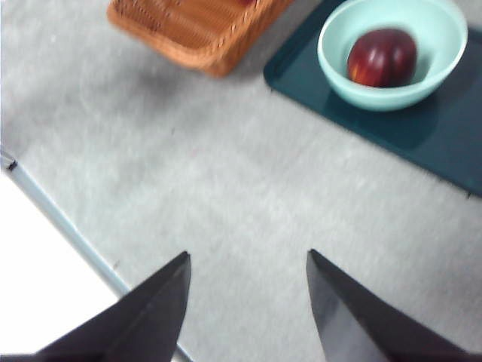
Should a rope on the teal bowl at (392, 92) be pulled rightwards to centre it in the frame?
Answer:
no
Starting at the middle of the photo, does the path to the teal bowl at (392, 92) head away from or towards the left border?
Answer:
away from
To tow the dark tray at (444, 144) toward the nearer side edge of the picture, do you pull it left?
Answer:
no
